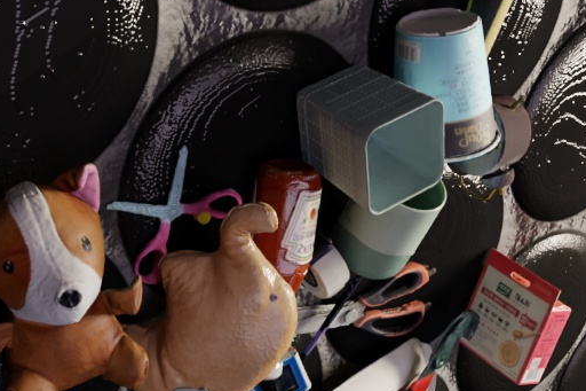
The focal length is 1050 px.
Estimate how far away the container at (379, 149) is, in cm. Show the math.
Edges: (370, 69), (370, 213)
Actual size across the view ~ 12.9 cm
Apparent size = 213 - 69 = 144 px
Depth = focal length * actual size / apparent size = 1050 * 12.9 / 144 = 94.1 cm
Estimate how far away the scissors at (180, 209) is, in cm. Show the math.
Edges: (138, 277), (232, 189)
Actual size across the view ~ 11.2 cm
Apparent size = sqrt((232 - 138)**2 + (277 - 189)**2) = 129 px
Depth = focal length * actual size / apparent size = 1050 * 11.2 / 129 = 91.2 cm
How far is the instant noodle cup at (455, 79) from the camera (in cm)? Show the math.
Edges: (432, 8), (456, 162)
Actual size across the view ~ 14.6 cm
Apparent size = sqrt((456 - 432)**2 + (162 - 8)**2) = 156 px
Depth = focal length * actual size / apparent size = 1050 * 14.6 / 156 = 98.3 cm
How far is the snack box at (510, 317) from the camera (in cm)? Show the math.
Edges: (532, 271), (490, 366)
Actual size across the view ~ 12.4 cm
Apparent size = sqrt((532 - 490)**2 + (366 - 271)**2) = 104 px
Depth = focal length * actual size / apparent size = 1050 * 12.4 / 104 = 125.2 cm
